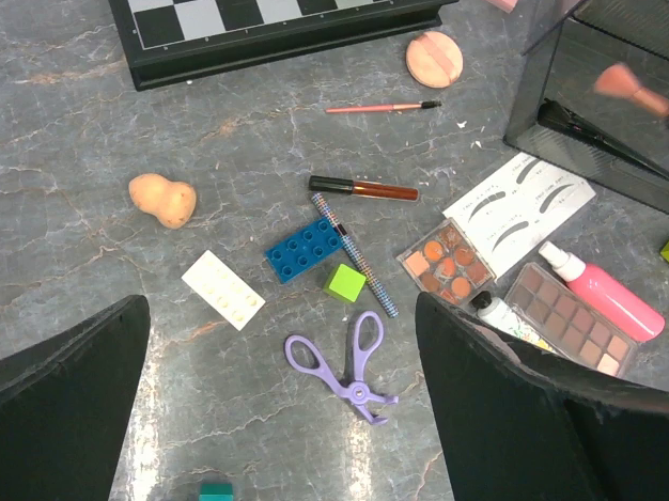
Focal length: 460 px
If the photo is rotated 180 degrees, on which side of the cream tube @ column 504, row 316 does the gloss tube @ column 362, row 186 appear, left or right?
right
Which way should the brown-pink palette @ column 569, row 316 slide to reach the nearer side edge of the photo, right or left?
right
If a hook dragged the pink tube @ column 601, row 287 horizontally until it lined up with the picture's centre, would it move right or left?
left
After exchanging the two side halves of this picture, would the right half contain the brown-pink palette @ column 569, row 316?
no
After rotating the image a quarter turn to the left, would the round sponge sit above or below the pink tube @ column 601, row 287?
below
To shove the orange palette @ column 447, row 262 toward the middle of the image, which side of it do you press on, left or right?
right
